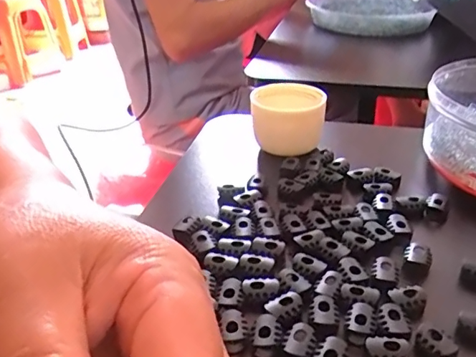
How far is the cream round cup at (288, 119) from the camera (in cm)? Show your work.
Opposite edges: (250, 113), (325, 113)
Real span ≈ 6.8 cm
Apparent span = 325 - 250 = 75 px
Focal length ≈ 500 px
Depth = focal length * real span / apparent span = 500 * 6.8 / 75 = 45.3 cm
